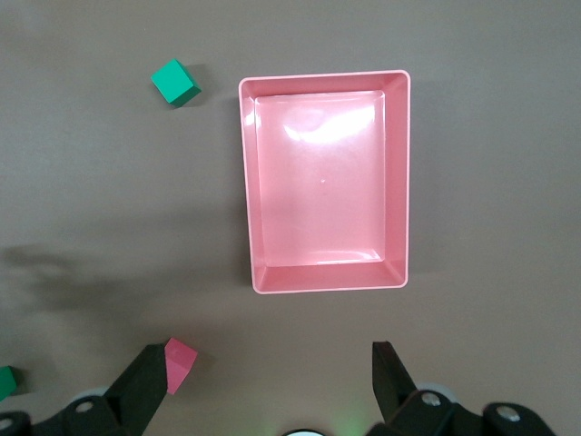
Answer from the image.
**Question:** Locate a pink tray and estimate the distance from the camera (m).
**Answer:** 399,173, 0.545 m

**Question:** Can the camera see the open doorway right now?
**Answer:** nope

